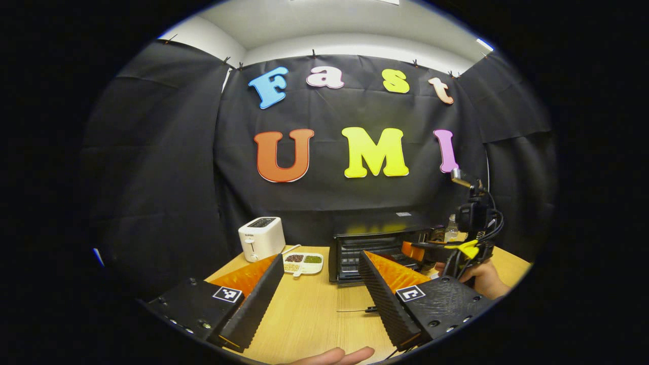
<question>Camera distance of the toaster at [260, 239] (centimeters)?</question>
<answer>Roughly 47.0 cm</answer>
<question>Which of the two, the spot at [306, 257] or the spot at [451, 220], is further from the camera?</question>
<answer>The spot at [306, 257]</answer>
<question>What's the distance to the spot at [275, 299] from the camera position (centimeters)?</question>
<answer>Roughly 31.4 cm</answer>
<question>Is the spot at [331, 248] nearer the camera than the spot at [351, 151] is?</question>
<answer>Yep</answer>
